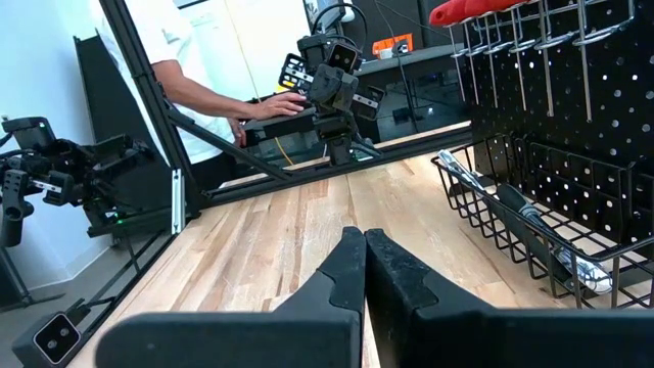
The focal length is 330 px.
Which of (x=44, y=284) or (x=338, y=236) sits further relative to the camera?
(x=44, y=284)

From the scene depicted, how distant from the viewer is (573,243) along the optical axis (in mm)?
340

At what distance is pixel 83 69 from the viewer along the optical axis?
8.881 ft

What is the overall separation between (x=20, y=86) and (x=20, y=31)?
16.53 inches

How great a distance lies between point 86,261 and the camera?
8.790 ft

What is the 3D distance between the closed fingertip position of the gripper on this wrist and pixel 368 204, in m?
0.477

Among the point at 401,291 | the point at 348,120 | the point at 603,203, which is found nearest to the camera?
the point at 401,291

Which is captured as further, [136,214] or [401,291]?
[136,214]

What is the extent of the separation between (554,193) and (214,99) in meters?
0.898

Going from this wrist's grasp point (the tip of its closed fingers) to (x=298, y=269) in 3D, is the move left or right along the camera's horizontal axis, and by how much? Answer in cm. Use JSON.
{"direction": "left", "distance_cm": 5.7}

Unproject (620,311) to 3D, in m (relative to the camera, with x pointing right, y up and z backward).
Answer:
(0.031, -0.014, -0.035)

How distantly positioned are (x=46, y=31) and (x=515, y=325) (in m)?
3.558

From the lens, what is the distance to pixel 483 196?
0.346 meters

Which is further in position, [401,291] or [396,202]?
[396,202]

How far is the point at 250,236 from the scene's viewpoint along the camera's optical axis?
0.583 metres

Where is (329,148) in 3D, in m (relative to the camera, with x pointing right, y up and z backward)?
(-0.008, 0.082, -0.755)

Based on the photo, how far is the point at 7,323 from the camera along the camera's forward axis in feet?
6.989

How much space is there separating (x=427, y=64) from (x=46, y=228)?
9.605 feet

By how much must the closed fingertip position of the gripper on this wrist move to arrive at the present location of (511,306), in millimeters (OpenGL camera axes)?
(153, -93, -193)

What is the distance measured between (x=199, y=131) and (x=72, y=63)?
9.233ft

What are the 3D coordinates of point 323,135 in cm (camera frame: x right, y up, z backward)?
(-2.2, 11.1, -74.4)

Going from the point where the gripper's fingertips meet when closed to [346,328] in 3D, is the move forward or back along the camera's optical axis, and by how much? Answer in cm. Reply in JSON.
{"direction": "back", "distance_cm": 7.4}

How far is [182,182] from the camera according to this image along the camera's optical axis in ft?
2.440

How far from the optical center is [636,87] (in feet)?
0.842

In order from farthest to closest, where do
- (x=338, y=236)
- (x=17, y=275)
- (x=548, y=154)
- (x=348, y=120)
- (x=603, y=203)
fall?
(x=17, y=275) → (x=348, y=120) → (x=338, y=236) → (x=548, y=154) → (x=603, y=203)

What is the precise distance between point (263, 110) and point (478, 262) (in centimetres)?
80.8

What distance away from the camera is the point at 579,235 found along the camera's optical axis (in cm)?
34.3
